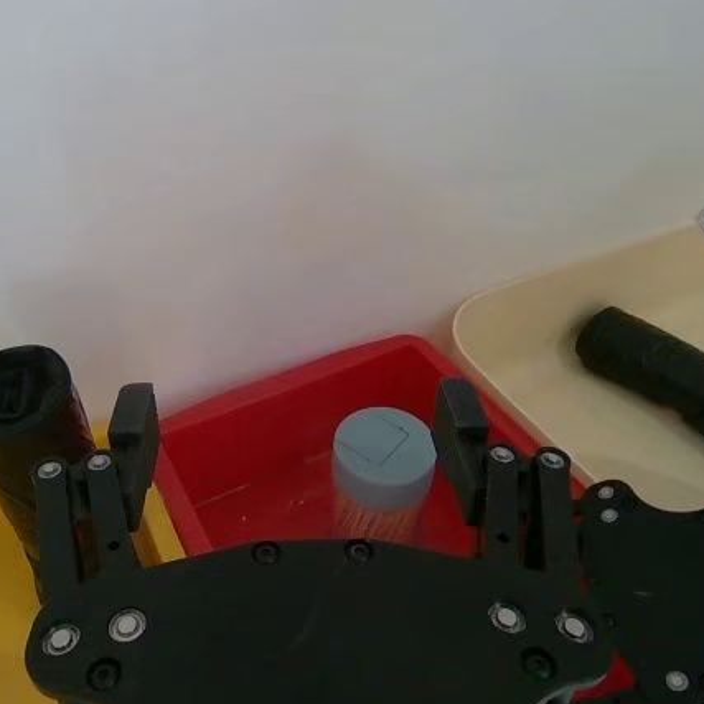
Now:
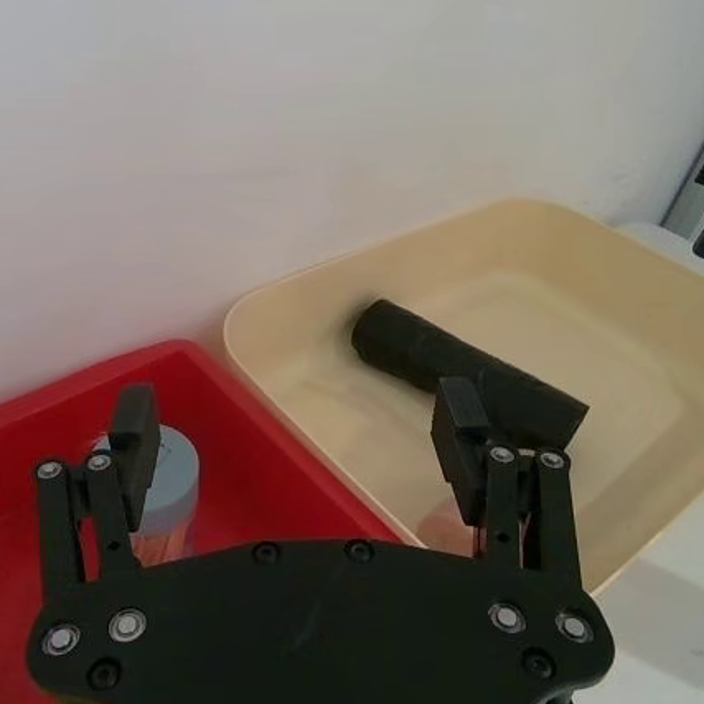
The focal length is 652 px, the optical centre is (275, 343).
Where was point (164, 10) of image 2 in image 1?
[426, 24]
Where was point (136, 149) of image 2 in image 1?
[388, 153]
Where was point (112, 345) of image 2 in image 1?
[349, 337]
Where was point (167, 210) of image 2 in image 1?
[410, 211]
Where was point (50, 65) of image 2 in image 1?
[326, 79]
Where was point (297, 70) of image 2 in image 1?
[544, 73]
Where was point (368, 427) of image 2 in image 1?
[593, 438]
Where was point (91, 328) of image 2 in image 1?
[333, 320]
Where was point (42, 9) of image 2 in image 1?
[325, 31]
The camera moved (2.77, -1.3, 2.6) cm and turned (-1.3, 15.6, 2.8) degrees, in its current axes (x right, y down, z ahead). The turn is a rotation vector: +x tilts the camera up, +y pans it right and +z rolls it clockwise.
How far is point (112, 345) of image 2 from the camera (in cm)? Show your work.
Same point in image 1: (349, 337)
Lens distortion: small
Corrected for the turn = (349, 337) rotated by (1.3, -15.6, -2.8) degrees = (170, 323)
Disparity in x = 170 - 112 = 58 px
Pixels from centre = 170 - 275 = -105 px
Depth = (focal length × move right - pixels from centre × move ahead) / disparity = (652 × 2.77 - (-105) × 2.6) / 58 = (1806.04 - (-273)) / 58 = 2079.04 / 58 = 35.8 cm
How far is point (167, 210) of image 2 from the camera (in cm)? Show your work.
Same point in image 1: (410, 211)
Lens distortion: small
Corrected for the turn = (410, 211) rotated by (1.3, -15.6, -2.8) degrees = (224, 196)
Disparity in x = 224 - 167 = 57 px
Pixels from centre = 224 - 275 = -51 px
Depth = (focal length × move right - pixels from centre × move ahead) / disparity = (652 × 2.77 - (-51) × 2.6) / 57 = (1806.04 - (-132.6)) / 57 = 1938.64 / 57 = 34.0 cm
